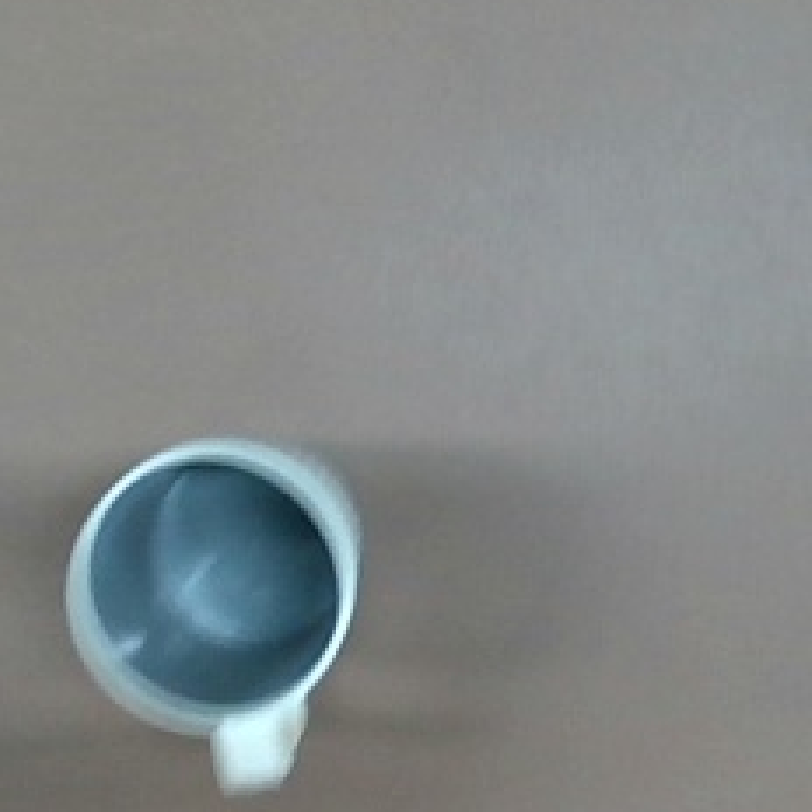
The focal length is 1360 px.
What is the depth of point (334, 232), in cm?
46.9
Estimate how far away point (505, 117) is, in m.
0.461
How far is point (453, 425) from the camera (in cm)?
47.8
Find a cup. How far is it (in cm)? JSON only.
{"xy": [218, 561], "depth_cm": 48.2}
